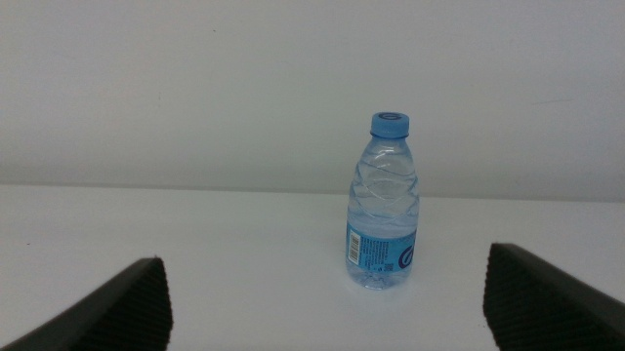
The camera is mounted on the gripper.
Question: Determine if the end effector, advanced 40 cm along its pointing direction, would still be short of the bottle.
Answer: nope

Question: For the next grasp on the bottle, shift left or shift right?
Answer: right

